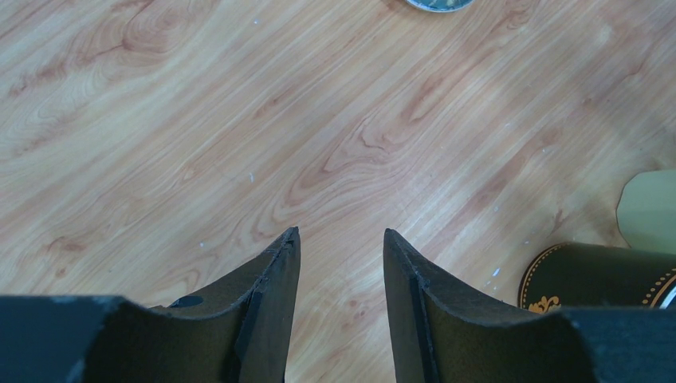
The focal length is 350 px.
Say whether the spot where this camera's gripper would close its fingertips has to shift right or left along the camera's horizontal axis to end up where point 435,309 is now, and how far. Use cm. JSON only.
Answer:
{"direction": "right", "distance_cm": 2.0}

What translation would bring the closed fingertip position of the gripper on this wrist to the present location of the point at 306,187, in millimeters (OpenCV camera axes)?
(-29, -23, 126)

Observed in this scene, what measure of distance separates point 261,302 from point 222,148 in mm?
218

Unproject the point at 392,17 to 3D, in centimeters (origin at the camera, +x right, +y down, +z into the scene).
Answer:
(4.1, -14.9, 29.0)

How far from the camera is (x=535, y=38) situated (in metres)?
0.305

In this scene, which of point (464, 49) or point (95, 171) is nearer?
point (95, 171)

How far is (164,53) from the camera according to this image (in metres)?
0.266

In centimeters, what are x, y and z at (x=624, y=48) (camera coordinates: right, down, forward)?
(26.0, -13.6, 31.5)

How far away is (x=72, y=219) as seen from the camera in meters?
0.254

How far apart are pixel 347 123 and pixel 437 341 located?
23.3 centimetres

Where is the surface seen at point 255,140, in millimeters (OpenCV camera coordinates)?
(-70, -43, 272)

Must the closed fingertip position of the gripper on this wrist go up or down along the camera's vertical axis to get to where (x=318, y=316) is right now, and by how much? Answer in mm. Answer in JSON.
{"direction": "down", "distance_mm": 79}

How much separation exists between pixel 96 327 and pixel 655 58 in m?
0.448

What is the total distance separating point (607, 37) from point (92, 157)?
17.74 inches

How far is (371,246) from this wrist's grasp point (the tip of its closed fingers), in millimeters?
135

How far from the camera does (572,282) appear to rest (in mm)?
244

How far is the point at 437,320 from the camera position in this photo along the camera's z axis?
0.217 ft

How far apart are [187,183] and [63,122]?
0.101m

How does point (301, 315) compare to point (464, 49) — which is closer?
point (301, 315)

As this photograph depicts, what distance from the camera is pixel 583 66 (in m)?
0.310

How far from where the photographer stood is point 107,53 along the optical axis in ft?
0.855

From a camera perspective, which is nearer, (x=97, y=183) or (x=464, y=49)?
(x=97, y=183)

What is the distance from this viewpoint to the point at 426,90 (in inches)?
11.45

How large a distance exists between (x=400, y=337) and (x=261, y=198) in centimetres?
19.0

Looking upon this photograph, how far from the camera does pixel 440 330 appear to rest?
6.4 centimetres
